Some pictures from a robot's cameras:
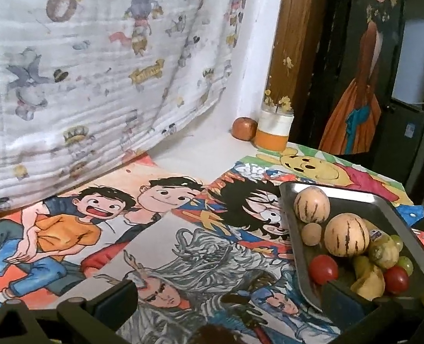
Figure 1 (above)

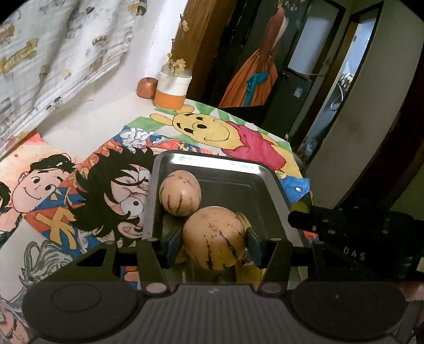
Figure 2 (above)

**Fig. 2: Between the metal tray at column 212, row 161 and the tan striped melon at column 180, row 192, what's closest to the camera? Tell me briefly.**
Going with the tan striped melon.

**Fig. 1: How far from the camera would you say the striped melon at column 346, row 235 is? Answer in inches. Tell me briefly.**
I'd estimate 11.0 inches.

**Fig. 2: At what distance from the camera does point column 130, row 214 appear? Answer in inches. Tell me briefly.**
Depth: 8.4 inches.

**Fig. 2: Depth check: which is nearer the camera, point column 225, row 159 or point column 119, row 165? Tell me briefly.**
Point column 119, row 165 is closer to the camera.

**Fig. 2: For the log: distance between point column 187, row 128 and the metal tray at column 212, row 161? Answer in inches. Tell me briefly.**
5.5 inches

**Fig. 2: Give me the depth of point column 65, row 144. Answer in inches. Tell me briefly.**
That's 10.1 inches.

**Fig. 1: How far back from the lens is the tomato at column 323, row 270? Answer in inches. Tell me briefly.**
About 9.9 inches from the camera.

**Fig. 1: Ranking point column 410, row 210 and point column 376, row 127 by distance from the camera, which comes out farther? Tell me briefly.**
Point column 376, row 127, I'd say.

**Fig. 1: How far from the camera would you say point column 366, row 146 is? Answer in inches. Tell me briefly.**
The camera is 53.3 inches from point column 366, row 146.

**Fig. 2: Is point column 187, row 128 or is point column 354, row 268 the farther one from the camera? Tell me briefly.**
Point column 187, row 128 is further away.

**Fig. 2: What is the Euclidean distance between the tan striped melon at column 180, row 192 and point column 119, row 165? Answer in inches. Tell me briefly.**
Approximately 4.8 inches.

